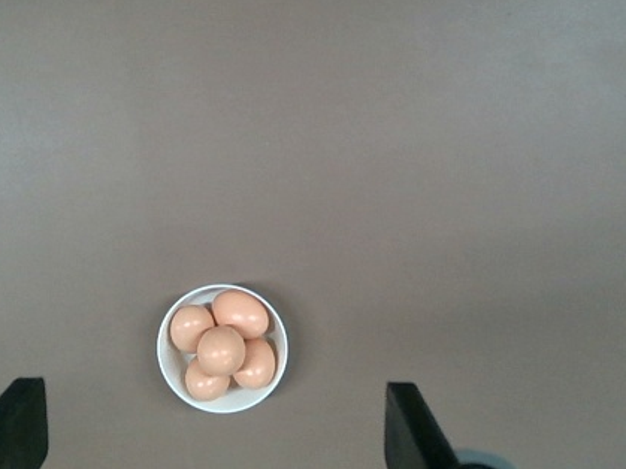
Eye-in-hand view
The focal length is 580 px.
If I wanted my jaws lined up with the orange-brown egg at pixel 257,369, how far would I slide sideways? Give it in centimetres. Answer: 1.3cm to the right.
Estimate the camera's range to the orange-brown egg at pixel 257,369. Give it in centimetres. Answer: 51.9cm.
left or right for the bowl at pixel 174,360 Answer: Left.
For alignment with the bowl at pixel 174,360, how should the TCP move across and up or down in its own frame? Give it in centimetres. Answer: 6.5cm to the left, then 14.7cm down.
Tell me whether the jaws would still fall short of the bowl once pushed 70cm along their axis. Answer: No.
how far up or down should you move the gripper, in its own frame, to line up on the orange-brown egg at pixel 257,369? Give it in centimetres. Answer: 14.7cm down.
